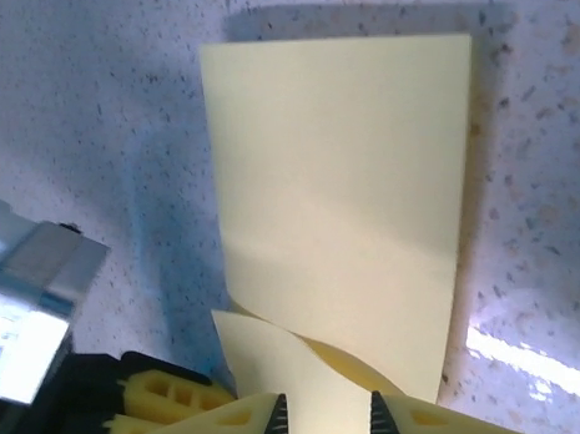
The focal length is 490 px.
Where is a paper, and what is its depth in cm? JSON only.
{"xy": [339, 206], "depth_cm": 14.2}
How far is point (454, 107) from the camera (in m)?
0.111
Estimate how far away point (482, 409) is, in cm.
12.4
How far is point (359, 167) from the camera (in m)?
0.134
